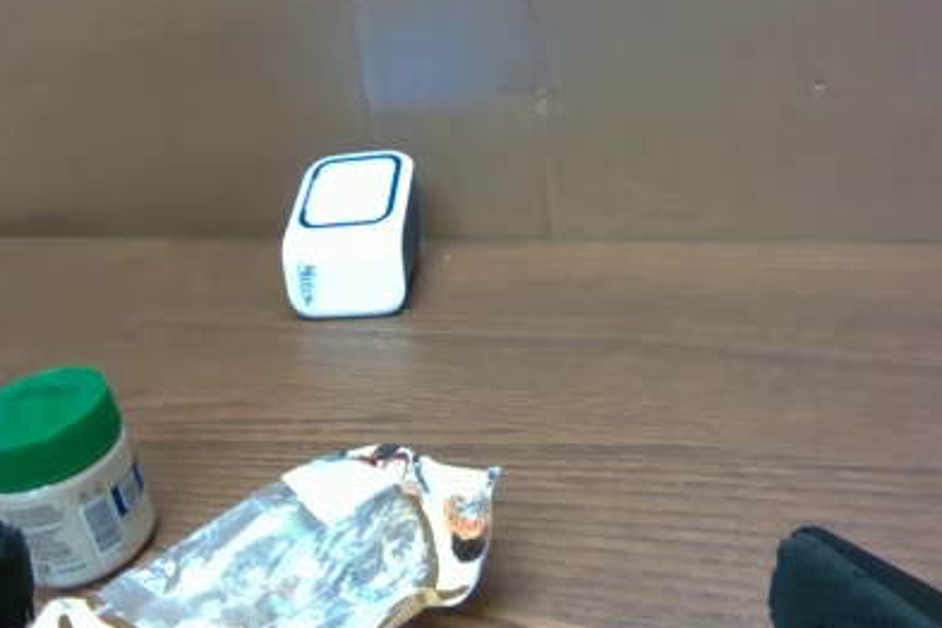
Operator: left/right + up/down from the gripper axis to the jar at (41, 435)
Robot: 15.6 centimetres to the left and 12.7 centimetres down
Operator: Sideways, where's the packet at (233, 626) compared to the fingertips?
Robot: 6.5 centimetres to the left
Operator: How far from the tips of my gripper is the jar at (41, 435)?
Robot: roughly 28.3 centimetres
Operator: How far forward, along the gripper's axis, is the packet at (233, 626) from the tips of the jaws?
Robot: roughly 13.5 centimetres
